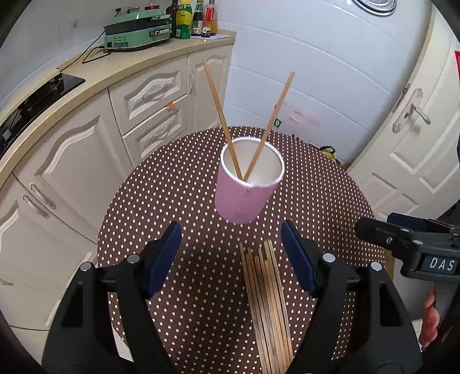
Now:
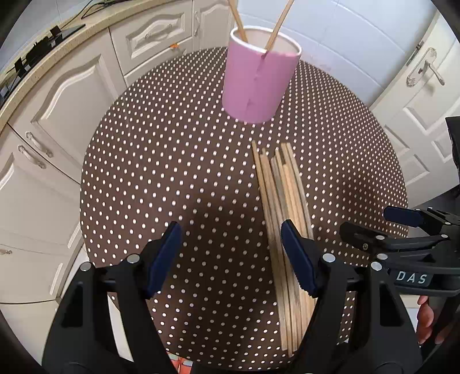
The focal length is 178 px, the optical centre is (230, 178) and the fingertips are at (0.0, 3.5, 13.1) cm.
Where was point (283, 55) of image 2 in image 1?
[265, 188]
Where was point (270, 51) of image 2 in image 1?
[254, 179]
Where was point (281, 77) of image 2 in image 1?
[262, 199]
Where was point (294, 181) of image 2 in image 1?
[273, 273]
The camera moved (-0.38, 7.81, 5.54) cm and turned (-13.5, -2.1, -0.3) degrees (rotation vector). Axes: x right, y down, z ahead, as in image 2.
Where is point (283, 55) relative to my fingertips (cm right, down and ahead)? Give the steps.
In image 1: (265, 188)
Lens distortion: too large to triangulate
Estimated depth ≈ 12.9 cm
Right of the camera ≈ 4.8 cm
Down from the camera ≈ -11.3 cm
Offset = (right, down, depth) − fingertips = (4.8, -11.3, 12.9) − (0.0, 3.5, 13.1) = (4.8, -14.8, -0.2) cm
Between the fingers? no
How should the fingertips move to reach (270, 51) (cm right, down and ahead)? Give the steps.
In image 1: (254, 179)
Lens distortion: too large to triangulate
Estimated depth ≈ 12.6 cm
Right of the camera ≈ 3.5 cm
Down from the camera ≈ -11.4 cm
Offset = (right, down, depth) − fingertips = (3.5, -11.4, 12.6) − (0.0, 3.5, 13.1) = (3.5, -14.9, -0.5) cm
Between the fingers? no
